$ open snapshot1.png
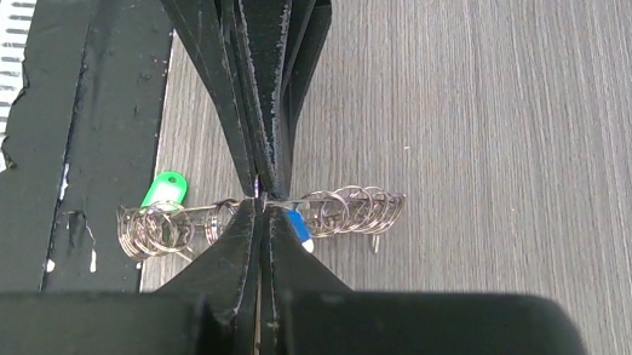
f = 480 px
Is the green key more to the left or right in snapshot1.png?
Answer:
Left
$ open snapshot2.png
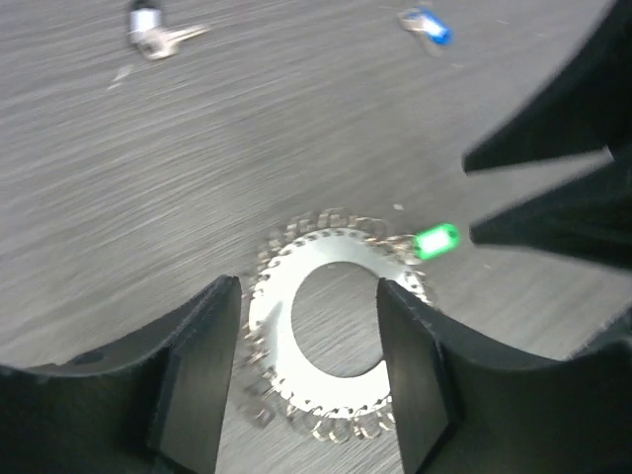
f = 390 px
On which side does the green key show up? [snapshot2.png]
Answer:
Right
